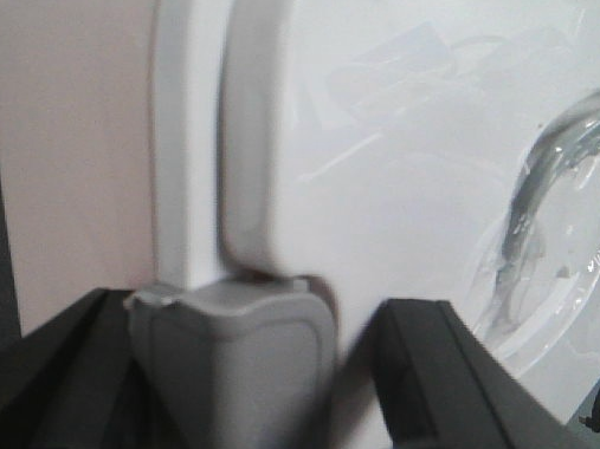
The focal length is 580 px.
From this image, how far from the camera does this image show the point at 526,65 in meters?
0.130

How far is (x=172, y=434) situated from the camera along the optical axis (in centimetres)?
9.4

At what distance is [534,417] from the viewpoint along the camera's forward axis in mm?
77

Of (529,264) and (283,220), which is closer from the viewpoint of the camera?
(283,220)

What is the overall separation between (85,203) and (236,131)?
1.39 inches

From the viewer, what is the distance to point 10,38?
4.04 inches

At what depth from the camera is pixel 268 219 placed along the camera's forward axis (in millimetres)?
87

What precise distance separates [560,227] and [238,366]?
0.424 ft

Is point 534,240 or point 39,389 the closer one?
point 39,389

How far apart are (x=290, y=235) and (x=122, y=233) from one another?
0.095 ft

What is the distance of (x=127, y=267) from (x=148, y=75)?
0.034 meters

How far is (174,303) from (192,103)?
2.9 cm

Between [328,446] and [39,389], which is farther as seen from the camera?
[328,446]

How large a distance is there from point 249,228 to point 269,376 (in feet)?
0.075

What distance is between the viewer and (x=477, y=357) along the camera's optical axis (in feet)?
0.305

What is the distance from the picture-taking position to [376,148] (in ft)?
0.334

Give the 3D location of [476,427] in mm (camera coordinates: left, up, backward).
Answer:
(-22, -25, -76)

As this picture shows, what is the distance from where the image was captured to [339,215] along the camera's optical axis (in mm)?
99

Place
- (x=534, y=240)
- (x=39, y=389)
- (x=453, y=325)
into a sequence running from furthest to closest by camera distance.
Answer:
1. (x=534, y=240)
2. (x=453, y=325)
3. (x=39, y=389)

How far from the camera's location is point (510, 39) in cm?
12.1

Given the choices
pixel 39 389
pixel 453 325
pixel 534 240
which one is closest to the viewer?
pixel 39 389

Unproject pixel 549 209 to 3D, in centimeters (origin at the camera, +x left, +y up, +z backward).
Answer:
(-6.8, 0.4, -16.7)

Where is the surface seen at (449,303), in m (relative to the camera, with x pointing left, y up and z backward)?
(-0.028, -0.015, -0.112)
